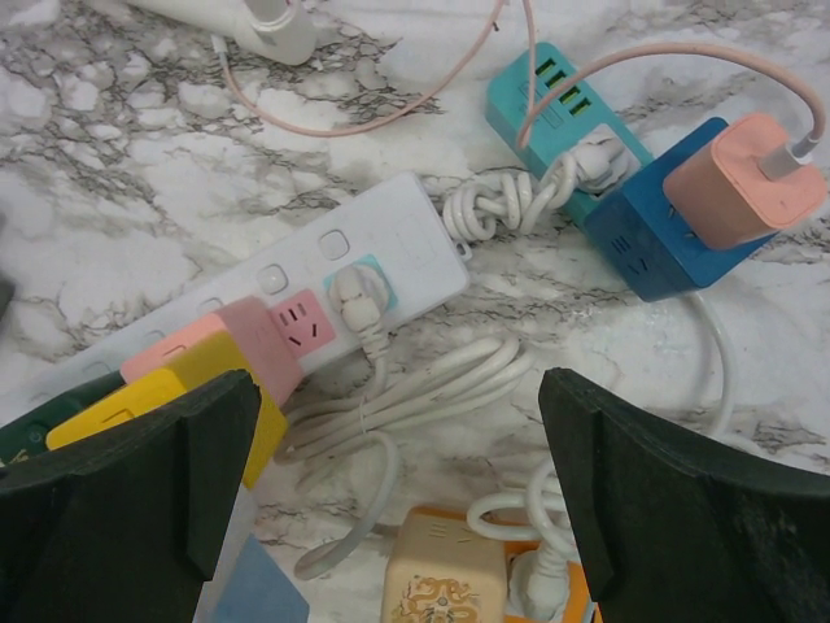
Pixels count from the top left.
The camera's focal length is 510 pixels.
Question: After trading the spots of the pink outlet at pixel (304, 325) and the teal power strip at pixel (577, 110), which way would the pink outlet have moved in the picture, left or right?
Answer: right

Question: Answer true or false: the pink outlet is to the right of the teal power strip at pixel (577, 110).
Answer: false

